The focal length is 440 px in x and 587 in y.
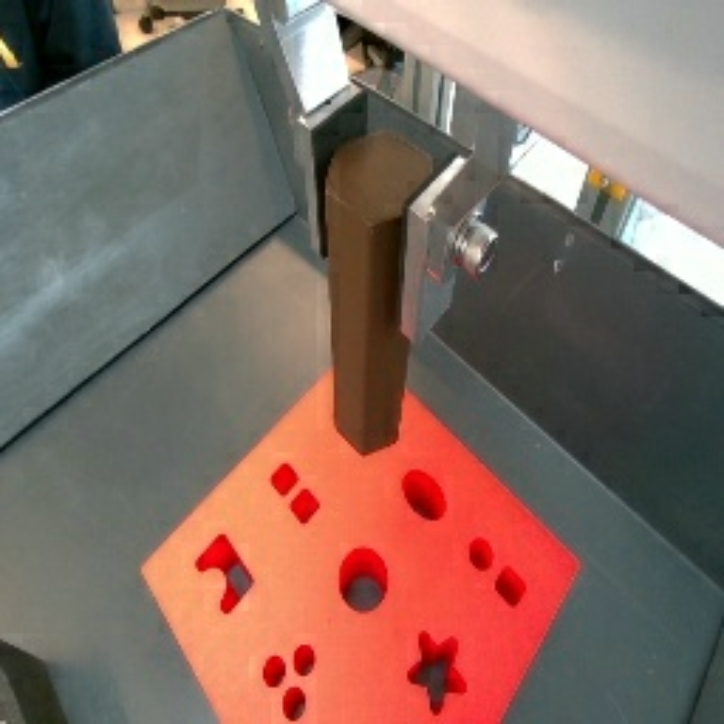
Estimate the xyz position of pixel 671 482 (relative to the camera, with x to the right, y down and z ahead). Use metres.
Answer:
(0.252, 0.072, 0.347)

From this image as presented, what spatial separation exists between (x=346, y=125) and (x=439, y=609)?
26.1 cm

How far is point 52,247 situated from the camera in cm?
42.7

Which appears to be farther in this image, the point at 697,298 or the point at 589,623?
the point at 589,623

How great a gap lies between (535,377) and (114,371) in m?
0.428

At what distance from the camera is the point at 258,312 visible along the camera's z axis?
0.506 m

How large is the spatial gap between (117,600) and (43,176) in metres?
0.302

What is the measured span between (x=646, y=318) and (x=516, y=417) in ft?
0.511

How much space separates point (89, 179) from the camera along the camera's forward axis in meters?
0.437

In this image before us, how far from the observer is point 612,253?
0.967 ft

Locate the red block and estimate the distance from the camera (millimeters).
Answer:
(354, 567), 345 millimeters

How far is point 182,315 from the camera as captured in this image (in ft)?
1.663

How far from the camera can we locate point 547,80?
0.221ft

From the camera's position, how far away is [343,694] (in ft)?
0.931

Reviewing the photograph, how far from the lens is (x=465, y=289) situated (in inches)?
16.64

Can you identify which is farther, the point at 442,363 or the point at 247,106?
the point at 247,106

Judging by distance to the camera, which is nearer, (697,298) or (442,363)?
(697,298)

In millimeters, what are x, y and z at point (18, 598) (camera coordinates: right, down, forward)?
(-279, 147, 363)
